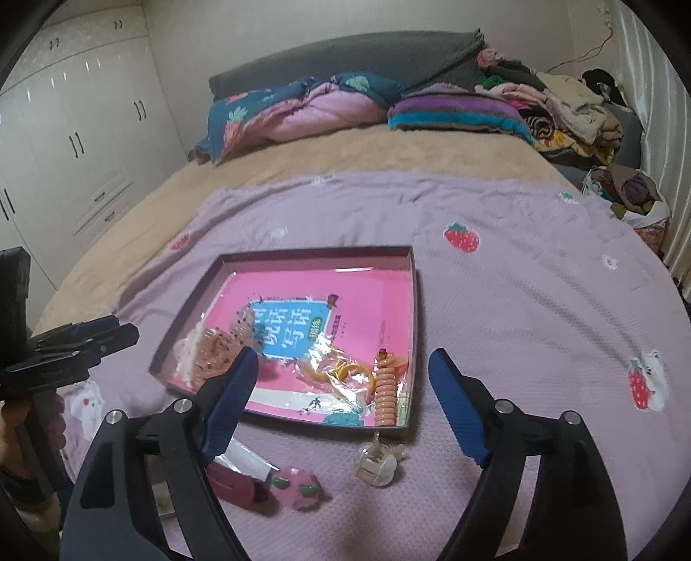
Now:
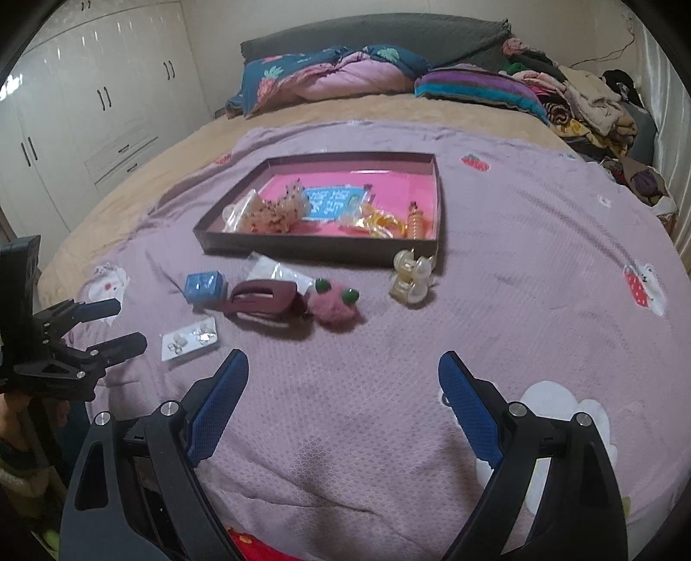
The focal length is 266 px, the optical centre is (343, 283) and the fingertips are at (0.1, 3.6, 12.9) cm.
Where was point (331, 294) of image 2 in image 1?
[291, 490]
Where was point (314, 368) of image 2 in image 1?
[285, 545]
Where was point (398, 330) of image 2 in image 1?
[364, 512]
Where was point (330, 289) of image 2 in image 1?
[290, 486]
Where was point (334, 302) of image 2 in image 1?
[294, 499]
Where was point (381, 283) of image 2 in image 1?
[346, 460]
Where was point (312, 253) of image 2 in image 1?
[269, 421]
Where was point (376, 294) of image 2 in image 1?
[341, 472]
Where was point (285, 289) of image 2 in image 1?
[243, 487]
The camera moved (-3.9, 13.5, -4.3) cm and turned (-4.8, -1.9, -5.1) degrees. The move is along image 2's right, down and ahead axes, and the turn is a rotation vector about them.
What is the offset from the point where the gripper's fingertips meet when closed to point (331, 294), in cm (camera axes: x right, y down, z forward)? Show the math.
Match in image 1: (291, 490)
Lens distortion: too large to triangulate
Depth by eye ≈ 21.5 cm
Right of the camera = (x − centre x) × depth ÷ focal length = (331 − 343) × 21.5 ÷ 266 = -1.0 cm
Down from the camera = (y − centre y) × depth ÷ focal length = (294 − 283) × 21.5 ÷ 266 = 0.9 cm
Offset = (right, down, depth) − fingertips = (-1.0, 0.9, 21.5) − (0.1, 3.6, 12.9) = (-1.1, -2.7, 8.6) cm
Is that point where the fingertips would close? no
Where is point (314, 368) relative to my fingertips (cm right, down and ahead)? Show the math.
Match in image 1: (285, 545)
Lens distortion: too large to triangulate
Depth by eye ≈ 19.9 cm
Right of the camera ≈ -2.3 cm
Down from the camera ≈ 6.7 cm
Offset = (right, down, depth) − fingertips = (-2.3, 6.7, 19.9) − (0.1, 3.6, 12.9) = (-2.4, 3.1, 7.0) cm
Is that point where the fingertips would close? no
